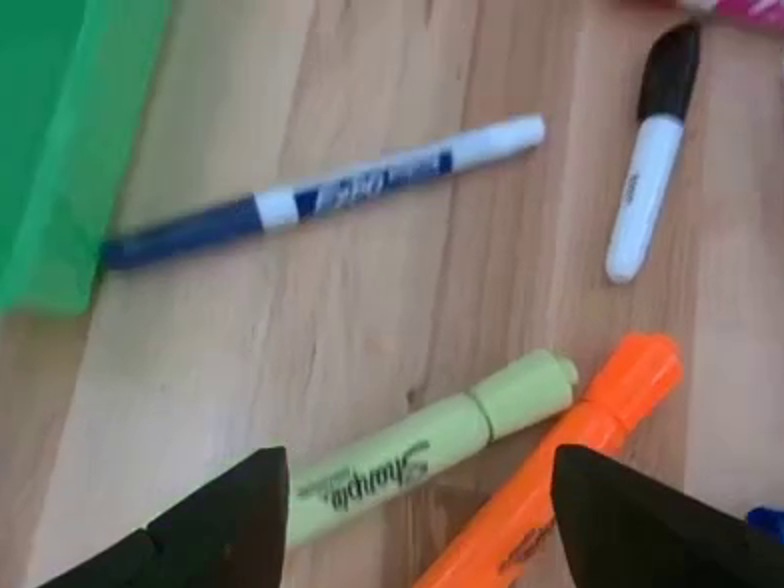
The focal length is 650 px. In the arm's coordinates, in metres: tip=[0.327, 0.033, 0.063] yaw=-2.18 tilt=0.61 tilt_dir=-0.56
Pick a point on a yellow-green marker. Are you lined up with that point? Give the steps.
Yellow-green marker: pixel (413, 451)
Where the gripper would land if it went straight down: (416, 502)
Offset right in the picture ≈ -0.001 m
Offset up in the picture ≈ 0.012 m
Picture right, in the arm's axes = (cos(yaw), sin(yaw)) = (cos(-2.18), sin(-2.18)) = (-0.572, -0.820)
Picture up, in the arm's axes = (-sin(yaw), cos(yaw)) = (0.820, -0.572)
Move = offset right · picture right + offset up · picture up = -0.001 · (-0.572, -0.820) + 0.012 · (0.820, -0.572) = (0.010, -0.006) m
Target = tip + move = (0.327, 0.033) + (0.010, -0.006) = (0.337, 0.027) m
Distance to move = √(0.010² + (-0.006)²) = 0.012 m
Lined up (within 0.02 m)? 0.012 < 0.02, so yes
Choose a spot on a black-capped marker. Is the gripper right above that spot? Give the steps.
Black-capped marker: pixel (649, 147)
Where the gripper would land if it went straight down: (416, 502)
Offset right in the picture ≈ 0.072 m
Offset up in the picture ≈ 0.104 m
Picture right, in the arm's axes = (cos(yaw), sin(yaw)) = (cos(-2.18), sin(-2.18)) = (-0.572, -0.820)
Picture up, in the arm's axes = (-sin(yaw), cos(yaw)) = (0.820, -0.572)
Move = offset right · picture right + offset up · picture up = 0.072 · (-0.572, -0.820) + 0.104 · (0.820, -0.572) = (0.044, -0.119) m
Target = tip + move = (0.327, 0.033) + (0.044, -0.119) = (0.371, -0.086) m
Distance to move = √(0.044² + (-0.119)²) = 0.127 m
Lined up (within 0.02 m)? 0.127 ≥ 0.02, so no
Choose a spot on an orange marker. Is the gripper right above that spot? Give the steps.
Orange marker: pixel (513, 525)
Where the gripper would land if it went straight down: (416, 502)
Offset right in the picture ≈ 0.024 m
Offset up in the picture ≈ -0.006 m
Picture right, in the arm's axes = (cos(yaw), sin(yaw)) = (cos(-2.18), sin(-2.18)) = (-0.572, -0.820)
Picture up, in the arm's axes = (-sin(yaw), cos(yaw)) = (0.820, -0.572)
Move = offset right · picture right + offset up · picture up = 0.024 · (-0.572, -0.820) + (-0.006) · (0.820, -0.572) = (-0.019, -0.016) m
Target = tip + move = (0.327, 0.033) + (-0.019, -0.016) = (0.308, 0.017) m
Distance to move = √((-0.019)² + (-0.016)²) = 0.025 m
Lined up (within 0.02 m)? 0.025 ≥ 0.02, so no
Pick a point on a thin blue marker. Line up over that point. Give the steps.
Thin blue marker: pixel (323, 191)
Where the gripper would land if it went straight down: (416, 502)
Offset right in the picture ≈ -0.026 m
Offset up in the picture ≈ 0.088 m
Picture right, in the arm's axes = (cos(yaw), sin(yaw)) = (cos(-2.18), sin(-2.18)) = (-0.572, -0.820)
Picture up, in the arm's axes = (-sin(yaw), cos(yaw)) = (0.820, -0.572)
Move = offset right · picture right + offset up · picture up = -0.026 · (-0.572, -0.820) + 0.088 · (0.820, -0.572) = (0.087, -0.029) m
Target = tip + move = (0.327, 0.033) + (0.087, -0.029) = (0.414, 0.004) m
Distance to move = √(0.087² + (-0.029)²) = 0.092 m
Lined up before the move (within 0.02 m)? 0.092 ≥ 0.02, so no
